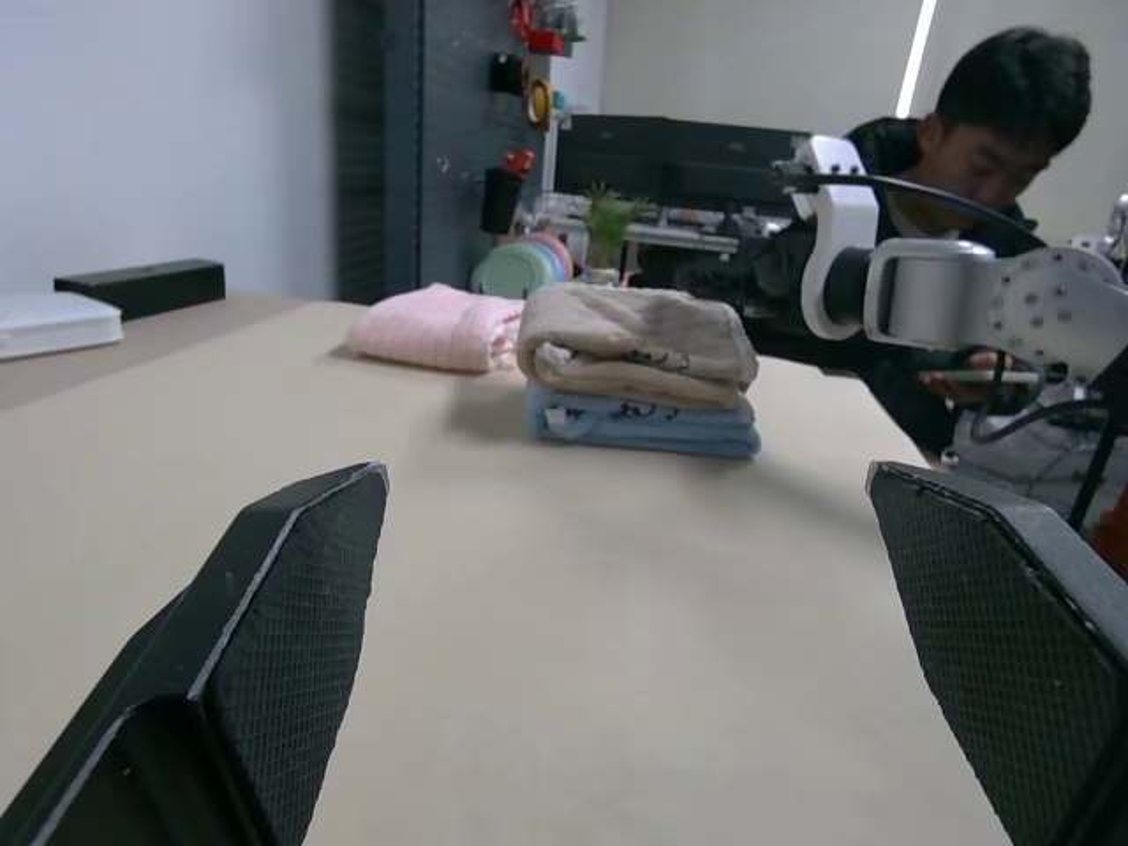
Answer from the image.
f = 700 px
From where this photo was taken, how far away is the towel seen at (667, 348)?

Roughly 45.5 cm.

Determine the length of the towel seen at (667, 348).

Roughly 15.2 cm.

